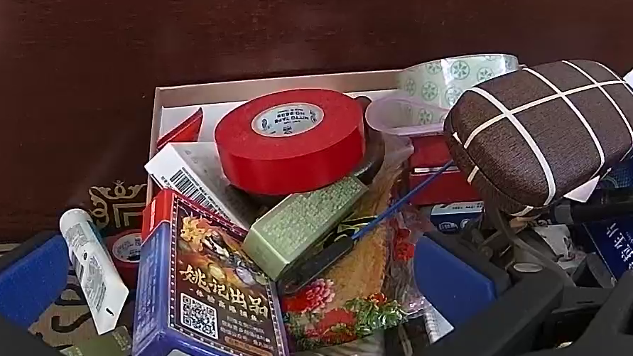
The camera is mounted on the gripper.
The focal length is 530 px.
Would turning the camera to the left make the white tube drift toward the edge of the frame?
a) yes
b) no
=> b)
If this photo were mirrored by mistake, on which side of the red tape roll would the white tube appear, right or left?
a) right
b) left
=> a)
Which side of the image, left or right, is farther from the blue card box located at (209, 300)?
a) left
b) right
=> b)
